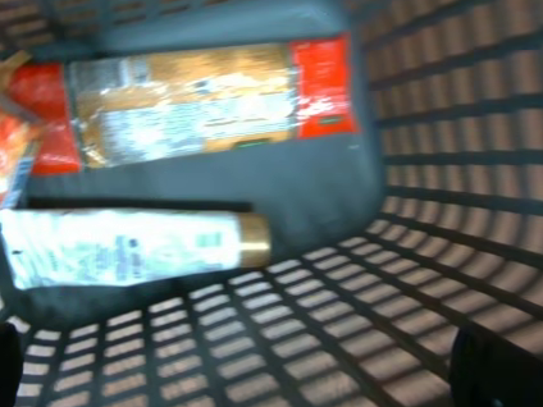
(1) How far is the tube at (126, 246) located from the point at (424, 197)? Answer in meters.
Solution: 0.255 m
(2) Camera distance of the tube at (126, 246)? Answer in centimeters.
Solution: 32.4 cm
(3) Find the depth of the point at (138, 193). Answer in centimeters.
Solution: 35.4 cm
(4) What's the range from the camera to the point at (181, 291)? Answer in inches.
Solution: 14.6 in
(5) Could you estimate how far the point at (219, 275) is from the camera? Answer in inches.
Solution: 14.8 in
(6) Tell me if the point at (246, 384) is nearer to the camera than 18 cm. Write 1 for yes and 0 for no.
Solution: 0
